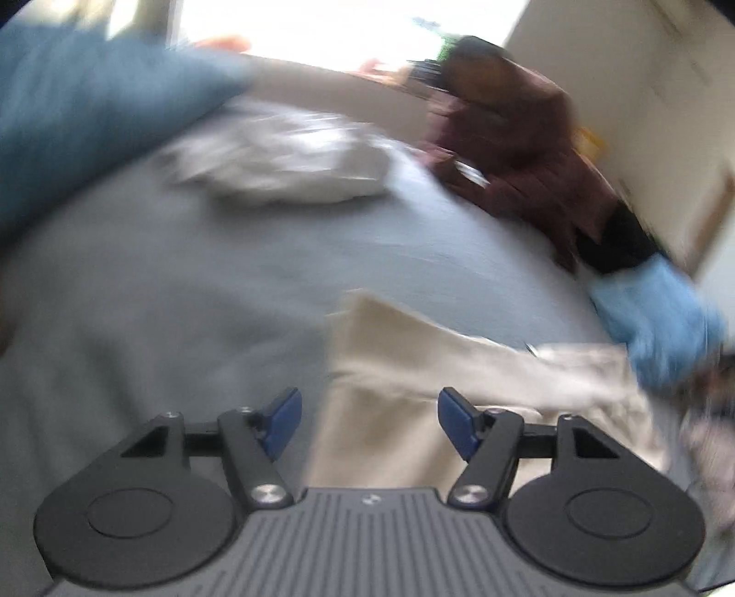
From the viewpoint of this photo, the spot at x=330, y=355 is 0.310 metres away.
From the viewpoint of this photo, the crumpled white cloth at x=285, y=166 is 0.477 metres away.
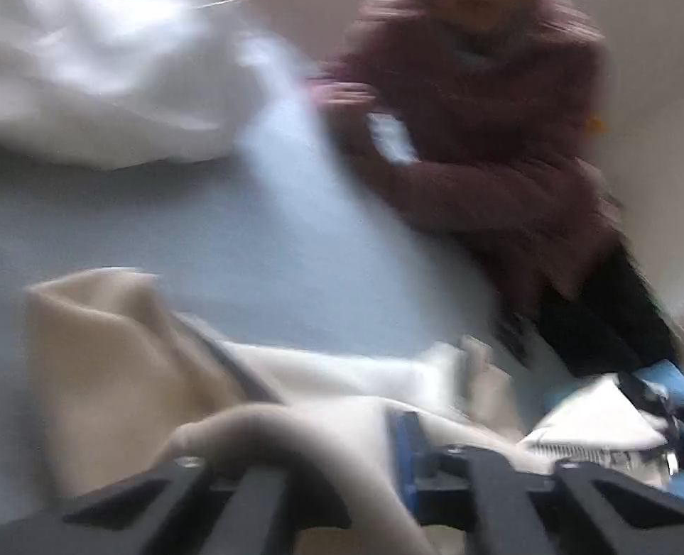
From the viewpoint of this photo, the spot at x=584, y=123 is 0.733 metres away.
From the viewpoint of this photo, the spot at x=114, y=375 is 0.213 metres away.
